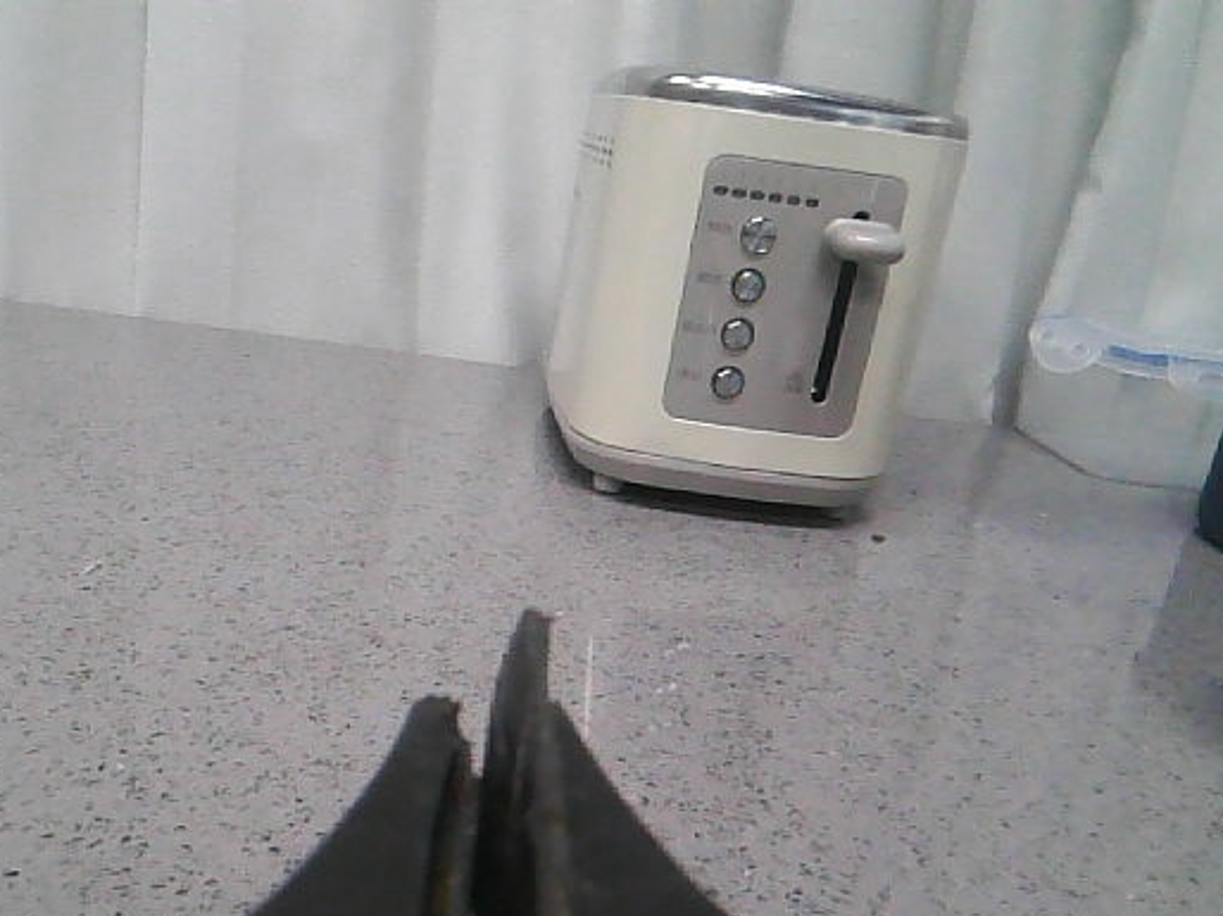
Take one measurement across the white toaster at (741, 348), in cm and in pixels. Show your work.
Actual span ≈ 16.6 cm
Endpoints: (719, 493), (783, 86)
Span in pixels = √((783 - 719)² + (493 - 86)²) = 412 px
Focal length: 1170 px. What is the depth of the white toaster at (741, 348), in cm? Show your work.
Distance from the camera = focal length × actual span / span in pixels = 1170 × 16.6 / 412 = 47.1 cm
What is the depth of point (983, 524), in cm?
56.6
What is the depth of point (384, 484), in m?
0.511
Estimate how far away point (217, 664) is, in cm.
34.2
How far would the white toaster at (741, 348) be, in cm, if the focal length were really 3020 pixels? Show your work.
Distance from the camera = focal length × actual span / span in pixels = 3020 × 16.6 / 412 = 121.7 cm
